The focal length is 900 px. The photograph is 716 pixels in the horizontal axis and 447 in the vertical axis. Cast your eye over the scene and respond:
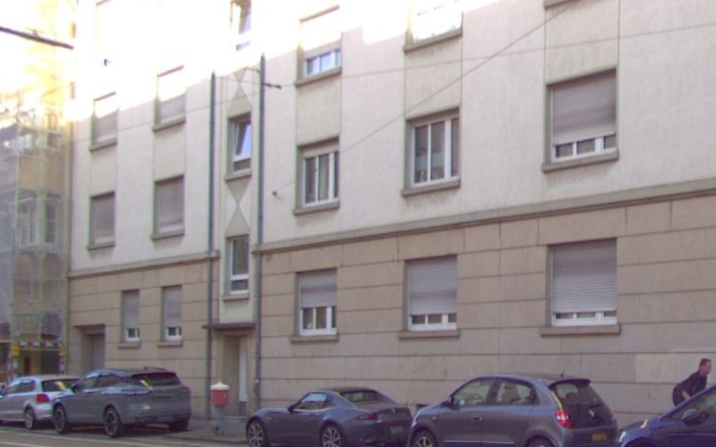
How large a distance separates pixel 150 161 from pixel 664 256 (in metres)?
18.8

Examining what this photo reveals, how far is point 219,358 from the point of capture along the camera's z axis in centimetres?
2644

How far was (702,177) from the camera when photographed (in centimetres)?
1540

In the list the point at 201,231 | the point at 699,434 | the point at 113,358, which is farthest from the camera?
the point at 113,358

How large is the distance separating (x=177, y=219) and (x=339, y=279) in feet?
27.3

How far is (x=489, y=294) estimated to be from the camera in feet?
62.1

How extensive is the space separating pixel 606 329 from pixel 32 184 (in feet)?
77.2

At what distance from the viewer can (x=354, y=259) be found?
73.5 feet

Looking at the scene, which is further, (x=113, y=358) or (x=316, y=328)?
(x=113, y=358)

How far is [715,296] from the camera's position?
1485 cm

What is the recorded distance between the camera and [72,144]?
114ft

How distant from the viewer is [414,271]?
2103 centimetres

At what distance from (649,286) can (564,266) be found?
2.19 meters

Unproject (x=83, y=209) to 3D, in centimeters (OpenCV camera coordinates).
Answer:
(-909, -30, 3356)

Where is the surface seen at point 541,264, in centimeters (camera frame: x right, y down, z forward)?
(369, 75, 1792)

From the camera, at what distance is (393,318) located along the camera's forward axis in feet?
69.6

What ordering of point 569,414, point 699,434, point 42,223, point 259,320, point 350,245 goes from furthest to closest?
point 42,223 > point 259,320 > point 350,245 > point 569,414 > point 699,434

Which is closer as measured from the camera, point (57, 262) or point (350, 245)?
point (350, 245)

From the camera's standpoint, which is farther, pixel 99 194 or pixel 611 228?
pixel 99 194

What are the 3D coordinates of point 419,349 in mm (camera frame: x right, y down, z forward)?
(1381, 2738, 20381)

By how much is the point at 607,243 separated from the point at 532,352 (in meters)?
2.69

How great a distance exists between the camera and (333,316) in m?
23.4

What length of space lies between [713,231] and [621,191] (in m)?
2.11
